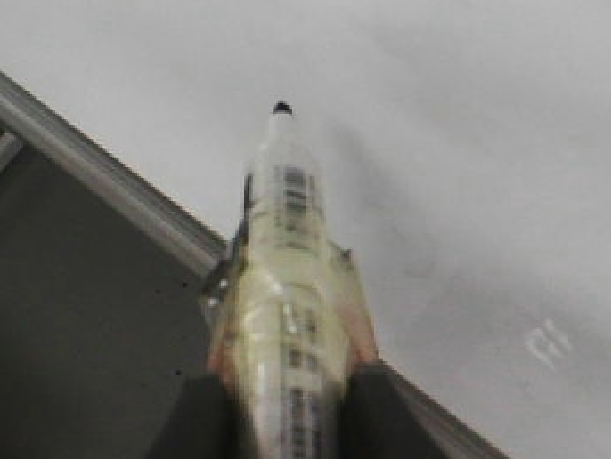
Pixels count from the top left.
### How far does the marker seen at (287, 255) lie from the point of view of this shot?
approximately 13.1 centimetres

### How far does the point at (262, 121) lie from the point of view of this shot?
approximately 24.8 centimetres

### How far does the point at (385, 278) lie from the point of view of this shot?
approximately 24.9 centimetres

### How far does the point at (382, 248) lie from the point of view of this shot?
approximately 24.4 centimetres

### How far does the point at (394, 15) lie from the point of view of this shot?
approximately 20.5 centimetres

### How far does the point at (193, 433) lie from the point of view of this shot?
approximately 9.6 centimetres

